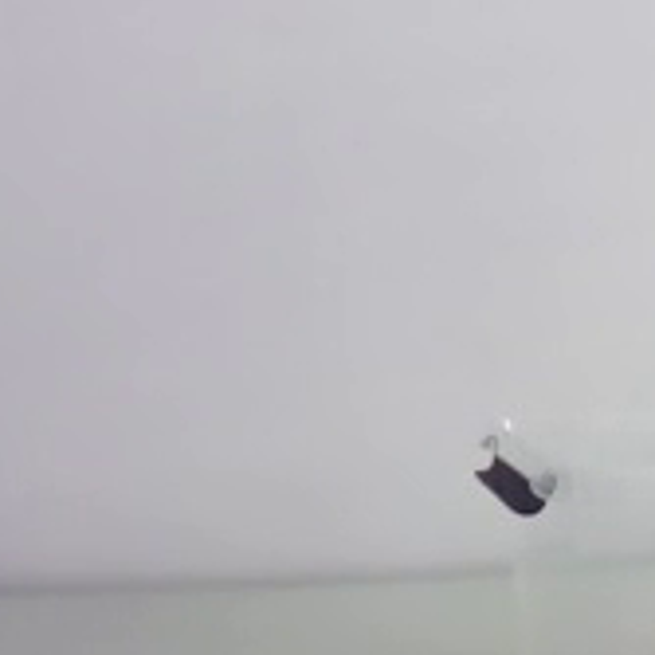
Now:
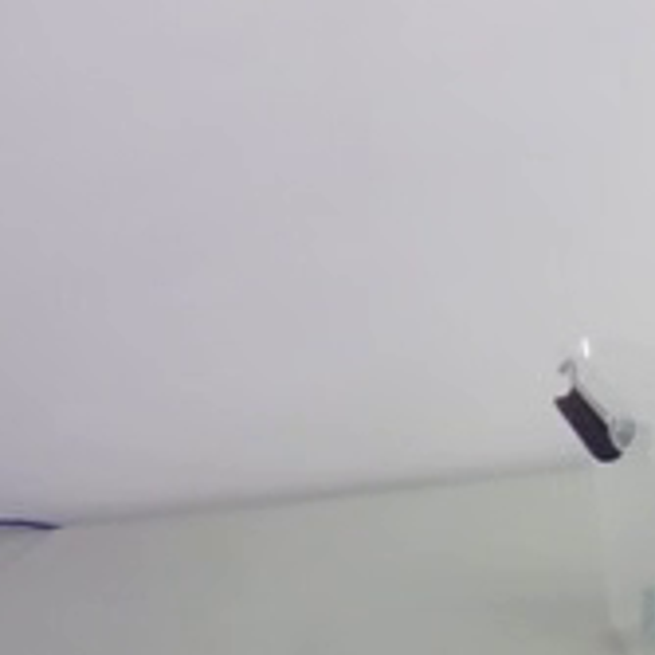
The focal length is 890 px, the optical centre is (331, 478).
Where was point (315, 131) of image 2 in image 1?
[259, 221]
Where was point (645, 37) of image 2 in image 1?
[586, 153]
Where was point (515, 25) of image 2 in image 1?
[462, 134]
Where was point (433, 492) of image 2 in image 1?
[345, 589]
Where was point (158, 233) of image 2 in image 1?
[96, 307]
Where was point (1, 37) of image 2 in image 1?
out of view
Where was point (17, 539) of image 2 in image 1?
out of view
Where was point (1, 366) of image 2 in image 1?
out of view
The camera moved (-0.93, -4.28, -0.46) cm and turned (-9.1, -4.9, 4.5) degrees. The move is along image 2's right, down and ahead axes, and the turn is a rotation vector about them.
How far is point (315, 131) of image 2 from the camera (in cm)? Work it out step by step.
Same point in image 1: (259, 221)
Lens distortion: too large to triangulate
Estimated depth ≈ 71.4 cm
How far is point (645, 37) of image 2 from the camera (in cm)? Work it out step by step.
Same point in image 1: (586, 153)
Lens distortion: too large to triangulate
Estimated depth ≈ 67.1 cm
